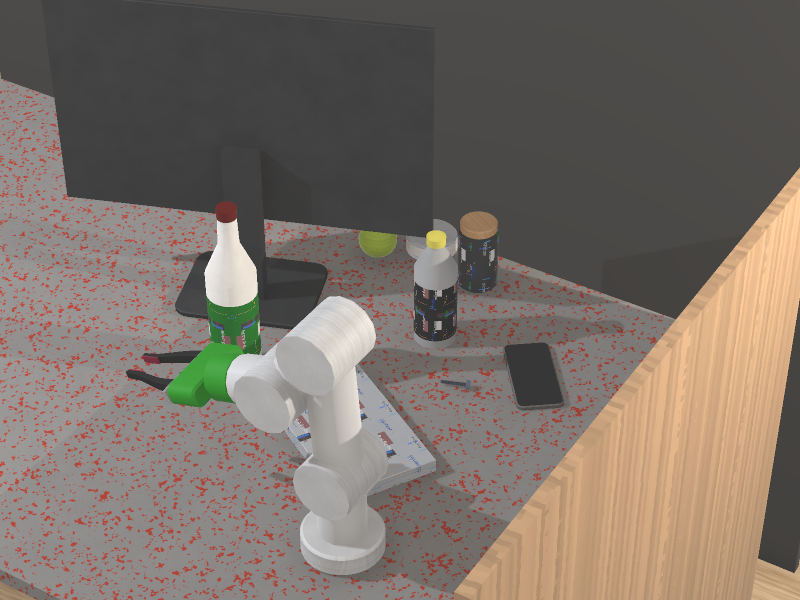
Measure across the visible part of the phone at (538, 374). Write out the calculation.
True size ≈ 7.3 cm
Endpoints: (510, 382), (555, 370)
Apparent size = √((555 - 510)² + (382 - 370)²) = 47 px
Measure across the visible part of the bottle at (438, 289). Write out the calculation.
True size ≈ 6.5 cm
Endpoints: (414, 289), (457, 289)
Apparent size = 457 - 414 = 43 px
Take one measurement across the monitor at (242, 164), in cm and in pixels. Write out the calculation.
True size ≈ 59.0 cm
Endpoints: (63, 163), (433, 167)
Apparent size = √((433 - 63)² + (167 - 163)²) = 370 px
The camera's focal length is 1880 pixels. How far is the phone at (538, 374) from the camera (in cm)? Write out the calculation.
Distance = focal length · true size / apparent size = 1880 · 7.3 / 47 = 292.0 cm
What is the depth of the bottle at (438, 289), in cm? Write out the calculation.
Distance = focal length · true size / apparent size = 1880 · 6.5 / 43 = 284.2 cm
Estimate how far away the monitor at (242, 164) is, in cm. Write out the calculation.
Distance = focal length · true size / apparent size = 1880 · 59.0 / 370 = 299.8 cm
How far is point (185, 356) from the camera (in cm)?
256.7
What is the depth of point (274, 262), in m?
3.071
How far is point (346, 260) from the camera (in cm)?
309.2
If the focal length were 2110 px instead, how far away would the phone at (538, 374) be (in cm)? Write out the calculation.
Distance = focal length · true size / apparent size = 2110 · 7.3 / 47 = 327.7 cm
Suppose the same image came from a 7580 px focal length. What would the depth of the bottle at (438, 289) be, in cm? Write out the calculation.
Distance = focal length · true size / apparent size = 7580 · 6.5 / 43 = 1145.8 cm
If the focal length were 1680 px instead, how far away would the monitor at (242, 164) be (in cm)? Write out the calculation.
Distance = focal length · true size / apparent size = 1680 · 59.0 / 370 = 267.9 cm
